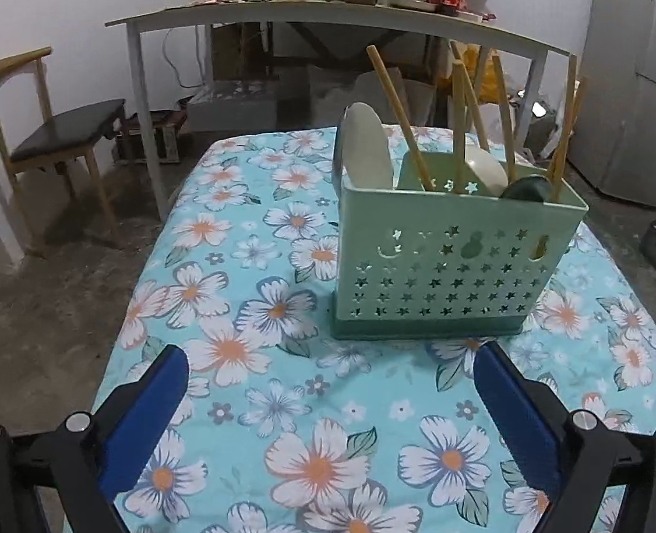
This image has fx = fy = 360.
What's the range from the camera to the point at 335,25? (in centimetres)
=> ~146.7 cm
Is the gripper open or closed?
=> The gripper is open, with its two fingers well apart.
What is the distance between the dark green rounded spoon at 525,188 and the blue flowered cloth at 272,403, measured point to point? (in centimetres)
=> ~22.6 cm
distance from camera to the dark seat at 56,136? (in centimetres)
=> ~81.9 cm
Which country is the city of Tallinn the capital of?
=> Tallinn is the capital of Estonia.
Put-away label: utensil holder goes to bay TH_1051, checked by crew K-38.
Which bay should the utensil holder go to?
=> Bay TH_1051
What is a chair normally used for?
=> It is normally used for sitting on.
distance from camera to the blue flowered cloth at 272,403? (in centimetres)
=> ~24.2 cm
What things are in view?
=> A green holder of wooden-handled utensils, a floral cloth, a chair, a grey table at the back and two gripper fingers.
